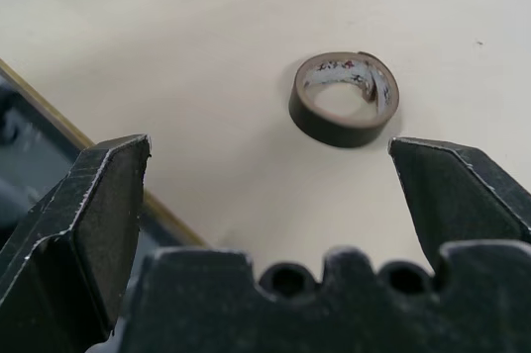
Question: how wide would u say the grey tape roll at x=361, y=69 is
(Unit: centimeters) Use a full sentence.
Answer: The grey tape roll at x=361, y=69 measures 5.2 cm across.

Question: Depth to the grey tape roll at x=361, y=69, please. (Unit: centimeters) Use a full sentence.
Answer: In this image, the depth of the grey tape roll at x=361, y=69 is roughly 20.6 cm.

